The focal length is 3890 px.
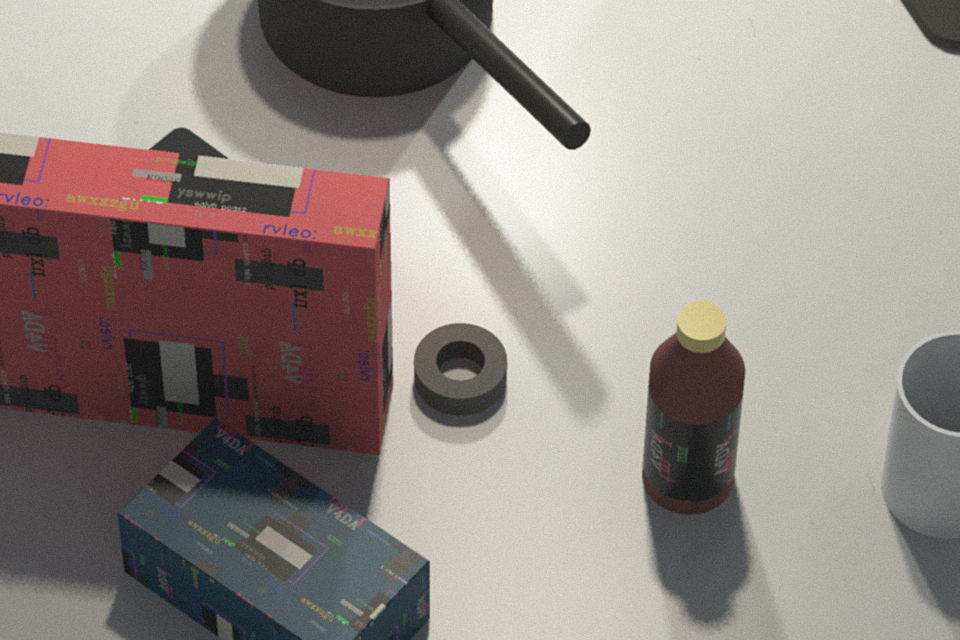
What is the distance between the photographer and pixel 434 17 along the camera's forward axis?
103.02 inches

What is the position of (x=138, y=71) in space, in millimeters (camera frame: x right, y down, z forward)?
(-237, -172, 2700)

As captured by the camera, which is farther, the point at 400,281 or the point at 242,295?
the point at 400,281

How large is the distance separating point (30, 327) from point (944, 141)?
0.652 meters

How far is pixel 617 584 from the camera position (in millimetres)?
2450

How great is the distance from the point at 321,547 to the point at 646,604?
21.3 cm

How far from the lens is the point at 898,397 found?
2406 mm

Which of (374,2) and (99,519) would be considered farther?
(374,2)

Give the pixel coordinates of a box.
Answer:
(267, 550)

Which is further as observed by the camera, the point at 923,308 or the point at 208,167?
the point at 923,308

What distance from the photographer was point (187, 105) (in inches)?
105.60

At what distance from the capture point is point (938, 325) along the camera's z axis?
2.574m

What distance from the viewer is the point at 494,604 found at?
8.008 ft

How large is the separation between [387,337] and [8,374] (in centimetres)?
24.6

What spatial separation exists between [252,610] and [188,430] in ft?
0.631

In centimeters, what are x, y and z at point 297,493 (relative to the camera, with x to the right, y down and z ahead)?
(-11.3, 10.7, 240.9)

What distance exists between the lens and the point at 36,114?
2676 mm

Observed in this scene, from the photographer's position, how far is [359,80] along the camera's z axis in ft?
8.770
